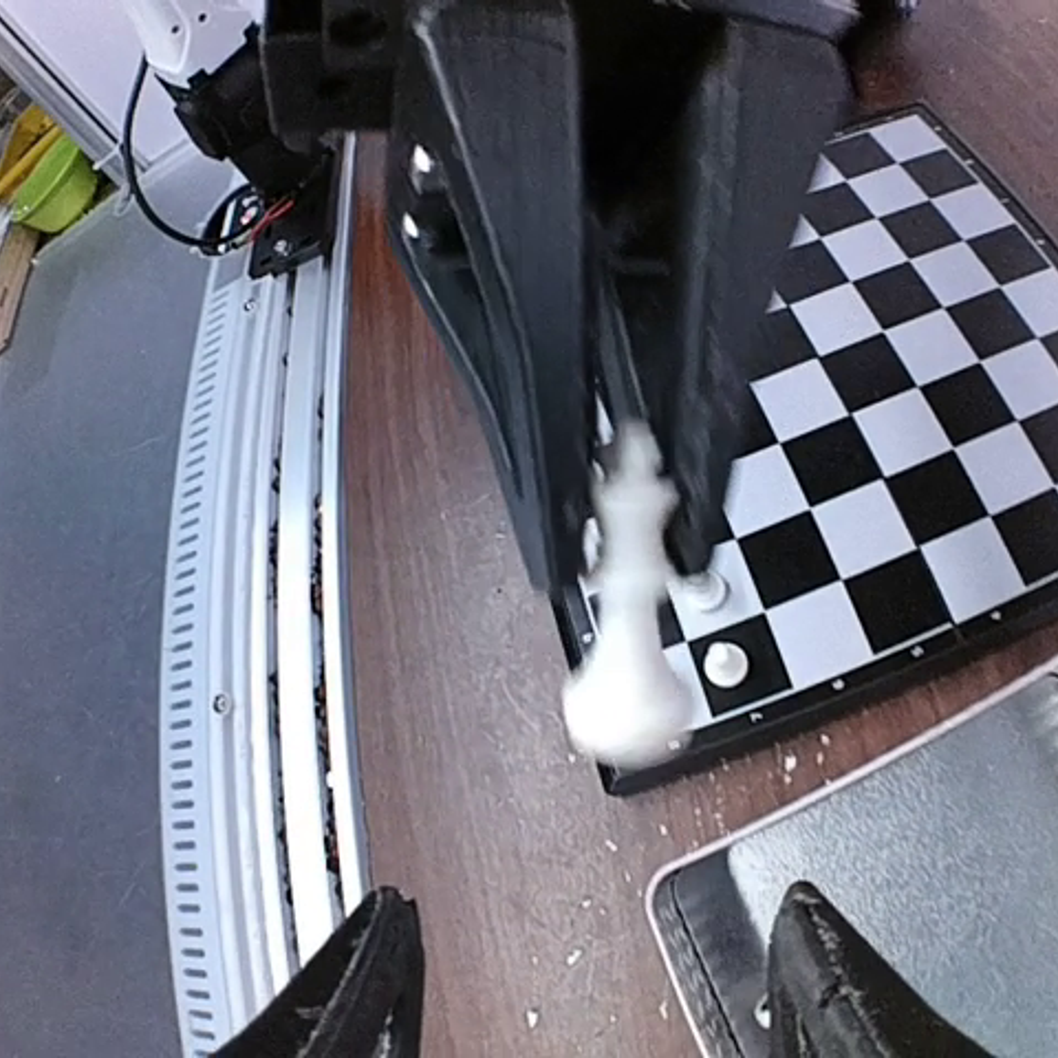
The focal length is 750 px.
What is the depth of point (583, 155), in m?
0.082
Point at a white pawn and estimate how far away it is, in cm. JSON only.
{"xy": [624, 699], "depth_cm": 10.1}
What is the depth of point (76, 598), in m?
0.419
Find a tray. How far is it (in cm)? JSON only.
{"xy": [1021, 858], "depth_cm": 21.8}
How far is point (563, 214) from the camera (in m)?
0.083
